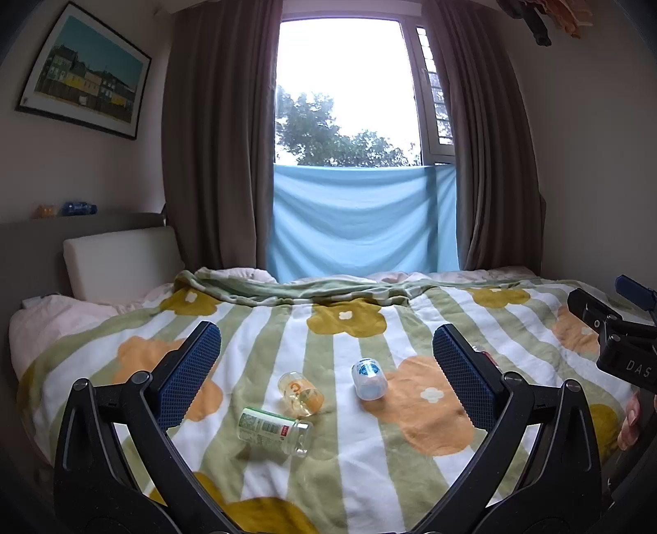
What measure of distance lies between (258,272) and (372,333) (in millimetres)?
541

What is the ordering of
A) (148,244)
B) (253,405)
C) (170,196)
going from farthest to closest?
(170,196) → (148,244) → (253,405)

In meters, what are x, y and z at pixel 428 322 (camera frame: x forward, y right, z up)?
(0.720, 0.317, -0.203)

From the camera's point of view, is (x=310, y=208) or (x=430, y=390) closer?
(x=430, y=390)

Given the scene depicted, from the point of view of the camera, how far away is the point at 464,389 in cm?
8.0

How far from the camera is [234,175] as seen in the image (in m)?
1.019

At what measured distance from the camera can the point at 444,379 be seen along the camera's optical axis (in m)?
0.470

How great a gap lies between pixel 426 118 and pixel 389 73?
0.377 metres

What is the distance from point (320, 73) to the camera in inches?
47.35

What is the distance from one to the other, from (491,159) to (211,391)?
61.65 inches

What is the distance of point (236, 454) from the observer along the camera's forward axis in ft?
0.931

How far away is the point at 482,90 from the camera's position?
101.6 cm

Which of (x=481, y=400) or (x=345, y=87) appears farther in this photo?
(x=345, y=87)

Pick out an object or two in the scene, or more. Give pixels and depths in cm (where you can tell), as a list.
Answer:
- blue-labelled cup [368, 377]
- bed [513, 311]: 65.8 cm
- green-labelled cup [274, 431]: 28.6 cm
- orange-printed cup [300, 393]: 38.7 cm

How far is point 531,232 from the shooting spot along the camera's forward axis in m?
1.098

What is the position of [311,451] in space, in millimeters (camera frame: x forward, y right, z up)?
(312, -24, -307)

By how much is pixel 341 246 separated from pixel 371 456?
105.5 centimetres

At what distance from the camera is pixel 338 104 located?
1.246 metres
